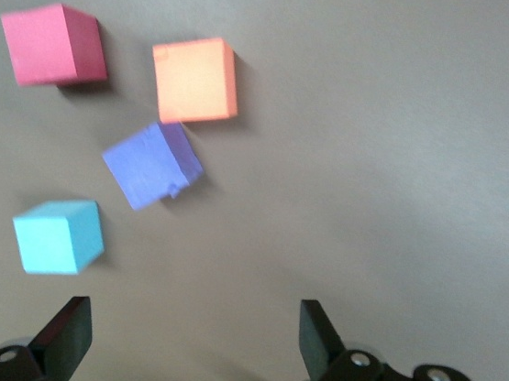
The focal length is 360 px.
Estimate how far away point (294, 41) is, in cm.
32.9
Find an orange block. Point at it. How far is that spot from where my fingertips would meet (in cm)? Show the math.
Where the fingertips would meet: at (196, 317), depth ≈ 16.4 cm
Orange block: at (195, 79), depth ≈ 29.3 cm
Forward = object depth − fingertip depth = 29.3 − 16.4 = 12.9 cm
Right of the fingertips ≈ -0.8 cm
Down from the fingertips ≈ -14.8 cm
Total distance = √(forward² + right² + down²) = √(12.9² + (-0.8)² + (-14.8)²) = 19.6 cm
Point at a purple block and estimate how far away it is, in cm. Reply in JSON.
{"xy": [153, 165], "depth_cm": 31.6}
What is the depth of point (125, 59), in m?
0.358
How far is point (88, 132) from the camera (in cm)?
38.3
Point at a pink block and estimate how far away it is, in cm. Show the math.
Position in the image: (53, 41)
Edges: (10, 55), (99, 38)
Apparent size = √((99 − 10)² + (55 − 38)²) = 91 px
Physical size ≈ 8.1 cm
Depth = focal length × physical size ÷ apparent size = 360 × 8.1 ÷ 91 = 32.0 cm
